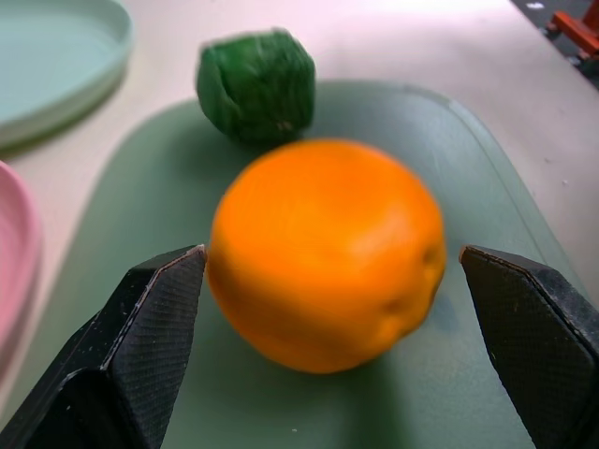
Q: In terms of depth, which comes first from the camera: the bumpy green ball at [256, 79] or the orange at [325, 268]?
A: orange
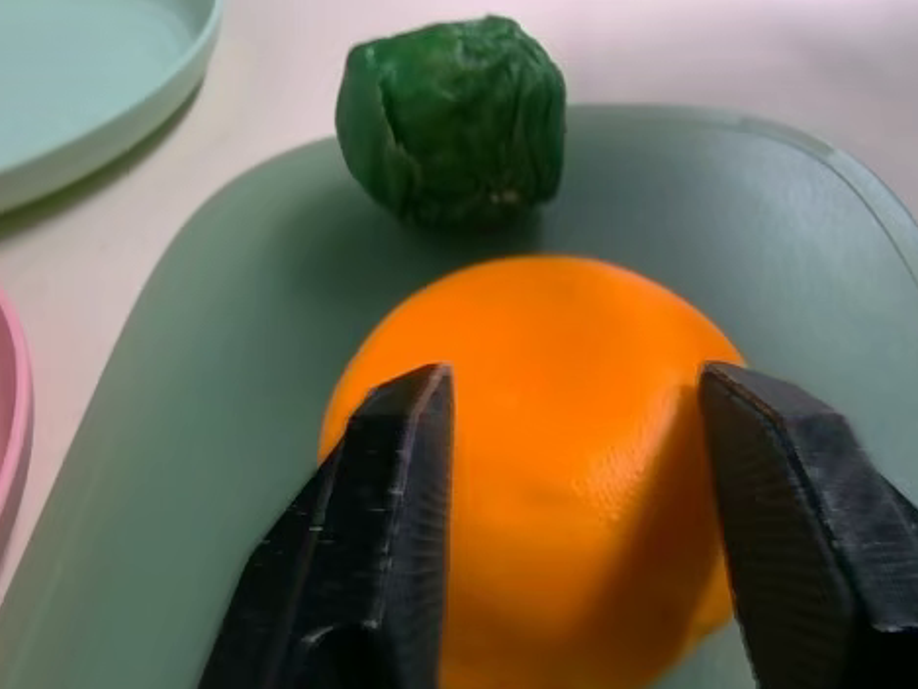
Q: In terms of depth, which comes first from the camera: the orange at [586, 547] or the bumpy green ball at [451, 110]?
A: orange
